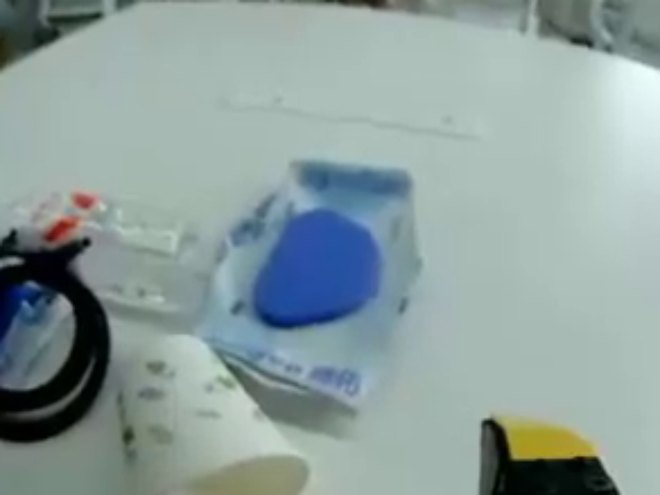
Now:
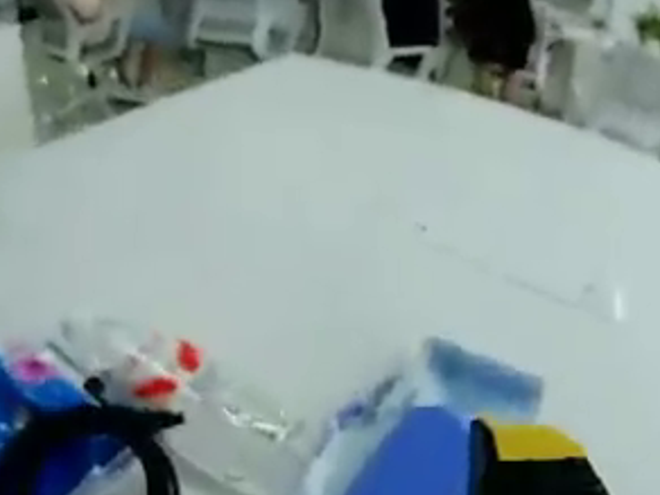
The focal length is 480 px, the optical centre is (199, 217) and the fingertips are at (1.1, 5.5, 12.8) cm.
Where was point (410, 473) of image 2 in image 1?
[311, 259]
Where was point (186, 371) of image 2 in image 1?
[84, 209]
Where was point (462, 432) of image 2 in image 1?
[350, 226]
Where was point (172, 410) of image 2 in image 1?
[79, 238]
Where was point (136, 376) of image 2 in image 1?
[42, 224]
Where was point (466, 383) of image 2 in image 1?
[340, 188]
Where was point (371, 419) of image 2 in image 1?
[260, 231]
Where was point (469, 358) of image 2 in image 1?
[337, 168]
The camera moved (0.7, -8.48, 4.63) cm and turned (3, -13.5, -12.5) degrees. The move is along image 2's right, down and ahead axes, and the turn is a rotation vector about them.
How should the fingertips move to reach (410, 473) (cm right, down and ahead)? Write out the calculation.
Same point in image 1: (311, 259)
Lens distortion: too large to triangulate
Depth by eye ≈ 23.1 cm
Right of the camera ≈ 12.3 cm
Down from the camera ≈ 14.9 cm
Offset = (right, down, depth) - fingertips = (12.3, 14.9, 23.1) - (1.1, 5.5, 12.8) = (11.2, 9.4, 10.3) cm
Between the fingers? no
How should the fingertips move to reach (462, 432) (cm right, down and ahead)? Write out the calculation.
Same point in image 1: (350, 226)
Lens distortion: too large to triangulate
Depth by eye ≈ 24.5 cm
Right of the camera ≈ 16.4 cm
Down from the camera ≈ 13.5 cm
Offset = (right, down, depth) - fingertips = (16.4, 13.5, 24.5) - (1.1, 5.5, 12.8) = (15.3, 8.0, 11.7) cm
Between the fingers? no
